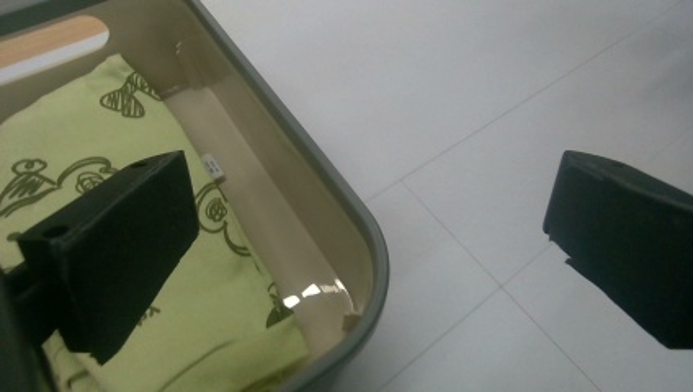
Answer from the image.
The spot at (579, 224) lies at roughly 3 in from the camera.
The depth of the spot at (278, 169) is 9 in.
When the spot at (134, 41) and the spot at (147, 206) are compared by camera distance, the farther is the spot at (134, 41).
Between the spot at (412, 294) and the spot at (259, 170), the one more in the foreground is the spot at (412, 294).
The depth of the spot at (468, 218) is 9 in.
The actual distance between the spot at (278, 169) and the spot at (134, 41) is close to 6 in.
